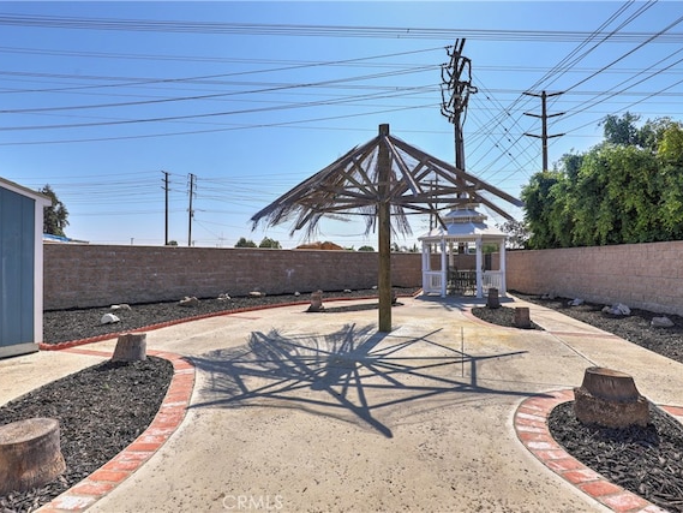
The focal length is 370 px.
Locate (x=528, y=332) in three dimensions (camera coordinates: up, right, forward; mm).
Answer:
(-1489, 3696, 7182)

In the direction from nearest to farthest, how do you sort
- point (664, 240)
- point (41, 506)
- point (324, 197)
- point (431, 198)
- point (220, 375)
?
point (41, 506)
point (220, 375)
point (431, 198)
point (324, 197)
point (664, 240)

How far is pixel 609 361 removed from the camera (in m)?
5.23

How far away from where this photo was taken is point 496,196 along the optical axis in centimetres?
682

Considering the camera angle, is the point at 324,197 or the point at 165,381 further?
the point at 324,197

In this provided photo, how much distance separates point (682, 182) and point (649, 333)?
423cm

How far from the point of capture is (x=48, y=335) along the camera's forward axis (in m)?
6.79

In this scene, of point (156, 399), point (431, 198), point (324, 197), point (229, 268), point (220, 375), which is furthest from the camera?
point (229, 268)

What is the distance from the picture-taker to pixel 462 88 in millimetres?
17719

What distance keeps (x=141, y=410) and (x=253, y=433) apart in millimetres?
1300

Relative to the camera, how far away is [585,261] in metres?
12.3

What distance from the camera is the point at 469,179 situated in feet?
21.8

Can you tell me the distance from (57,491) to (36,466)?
0.21m

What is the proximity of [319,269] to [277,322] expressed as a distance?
7.20 meters

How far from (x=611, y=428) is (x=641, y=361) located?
3132 mm

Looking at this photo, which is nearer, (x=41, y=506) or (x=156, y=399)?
(x=41, y=506)

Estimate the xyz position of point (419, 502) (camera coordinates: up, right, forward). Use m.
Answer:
(-1.47, 0.47, 2.18)

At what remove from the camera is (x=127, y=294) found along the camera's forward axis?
34.5ft

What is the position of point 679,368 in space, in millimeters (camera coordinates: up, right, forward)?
(-1514, 4597, 4907)

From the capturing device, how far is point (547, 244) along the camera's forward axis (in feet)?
51.1

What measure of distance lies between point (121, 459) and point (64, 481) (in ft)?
1.13

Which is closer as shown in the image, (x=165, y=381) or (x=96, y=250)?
(x=165, y=381)

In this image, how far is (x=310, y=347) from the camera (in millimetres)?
6058
